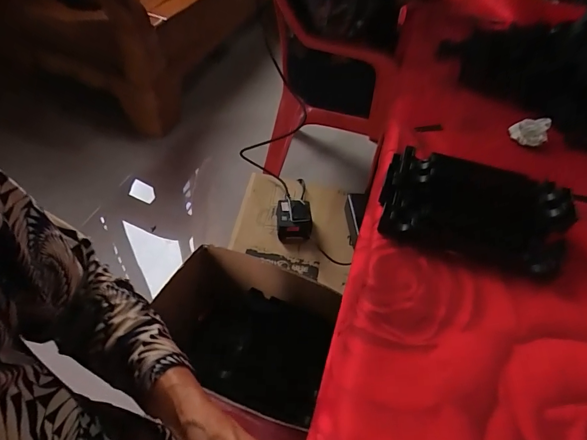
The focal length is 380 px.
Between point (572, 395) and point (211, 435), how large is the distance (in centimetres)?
33.5

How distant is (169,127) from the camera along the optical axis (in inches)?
52.03

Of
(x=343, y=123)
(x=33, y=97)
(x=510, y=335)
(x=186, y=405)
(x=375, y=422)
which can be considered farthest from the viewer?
(x=33, y=97)

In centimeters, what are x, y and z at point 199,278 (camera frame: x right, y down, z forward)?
(-17.9, 11.2, 72.8)

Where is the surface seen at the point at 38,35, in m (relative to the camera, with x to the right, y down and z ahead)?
(-0.715, -0.519, 1.072)

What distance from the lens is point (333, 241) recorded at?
0.868 m

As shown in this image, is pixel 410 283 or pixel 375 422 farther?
pixel 410 283

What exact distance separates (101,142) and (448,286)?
1.269 metres

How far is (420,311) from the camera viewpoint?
0.405 m

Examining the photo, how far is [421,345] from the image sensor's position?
1.248ft

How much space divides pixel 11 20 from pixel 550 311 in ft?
4.545

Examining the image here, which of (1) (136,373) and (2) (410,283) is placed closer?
(1) (136,373)

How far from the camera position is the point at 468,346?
15.13 inches

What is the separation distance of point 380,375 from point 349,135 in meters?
1.063

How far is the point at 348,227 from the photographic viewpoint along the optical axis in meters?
0.912

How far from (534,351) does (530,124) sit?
0.422 m

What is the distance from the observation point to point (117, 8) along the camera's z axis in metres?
0.945

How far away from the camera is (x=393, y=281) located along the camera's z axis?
1.400 ft

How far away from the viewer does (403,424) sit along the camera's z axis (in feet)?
1.083

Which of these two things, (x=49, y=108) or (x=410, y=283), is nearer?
(x=410, y=283)

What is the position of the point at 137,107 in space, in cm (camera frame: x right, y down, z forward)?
(-48.7, -35.3, 119.7)

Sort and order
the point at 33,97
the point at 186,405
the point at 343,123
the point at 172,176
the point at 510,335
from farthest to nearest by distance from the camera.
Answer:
the point at 172,176
the point at 33,97
the point at 343,123
the point at 510,335
the point at 186,405

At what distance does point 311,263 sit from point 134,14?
0.747m
